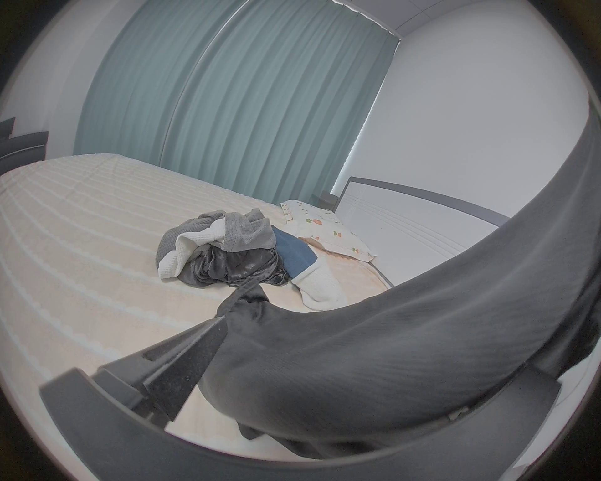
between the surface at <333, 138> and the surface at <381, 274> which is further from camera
surface at <333, 138>
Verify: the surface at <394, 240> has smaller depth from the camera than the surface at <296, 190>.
Yes
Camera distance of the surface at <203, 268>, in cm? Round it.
26
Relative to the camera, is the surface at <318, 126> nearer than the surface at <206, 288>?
No
